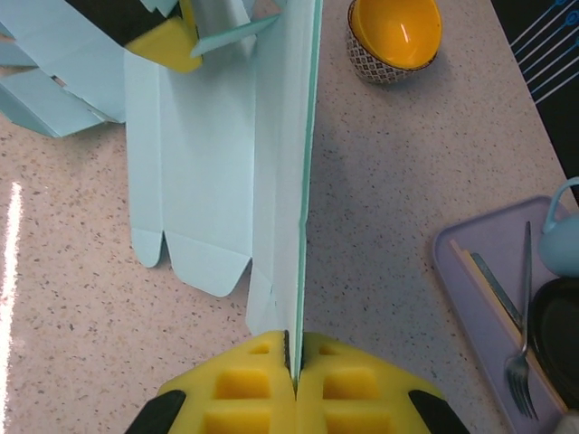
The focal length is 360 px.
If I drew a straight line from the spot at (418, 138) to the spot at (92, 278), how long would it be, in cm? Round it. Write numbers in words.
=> thirty-nine centimetres
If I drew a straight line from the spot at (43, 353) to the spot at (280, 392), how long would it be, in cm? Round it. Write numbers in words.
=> twenty-nine centimetres
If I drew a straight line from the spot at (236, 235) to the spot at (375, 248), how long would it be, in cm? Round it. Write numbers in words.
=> eighteen centimetres
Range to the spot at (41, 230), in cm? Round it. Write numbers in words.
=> thirty centimetres
